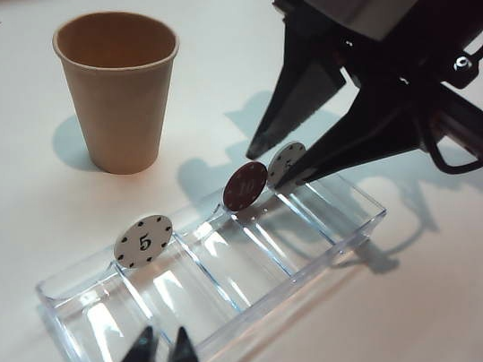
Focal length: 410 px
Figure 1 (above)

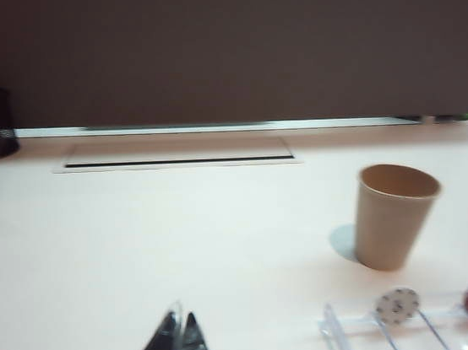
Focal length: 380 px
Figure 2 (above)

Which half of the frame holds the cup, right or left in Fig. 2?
right

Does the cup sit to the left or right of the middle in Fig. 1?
left

